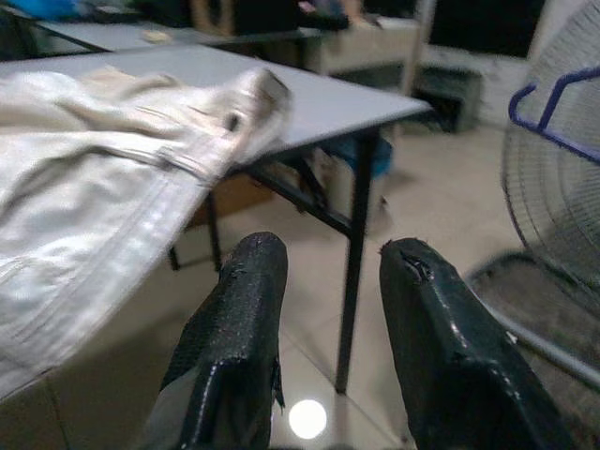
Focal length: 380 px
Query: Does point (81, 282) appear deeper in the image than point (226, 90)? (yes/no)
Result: No
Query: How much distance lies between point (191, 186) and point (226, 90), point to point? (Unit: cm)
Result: 11.9 cm
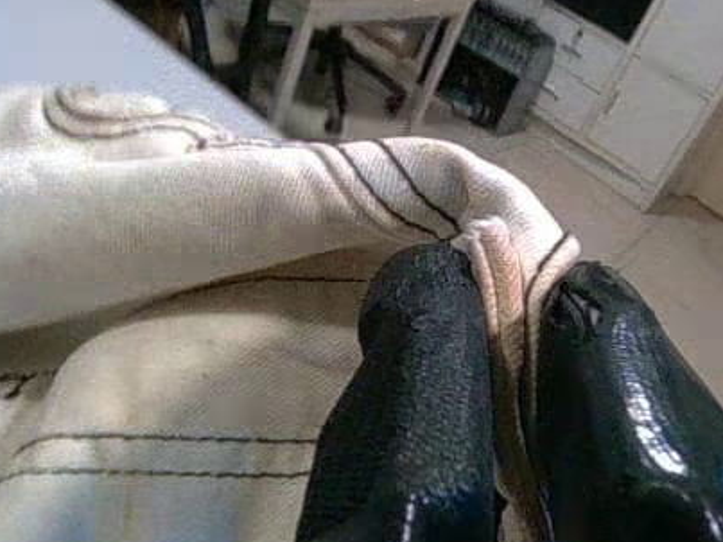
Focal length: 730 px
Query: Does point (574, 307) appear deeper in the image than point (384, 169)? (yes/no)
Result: No
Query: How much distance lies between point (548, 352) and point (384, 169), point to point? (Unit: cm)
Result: 3.8 cm
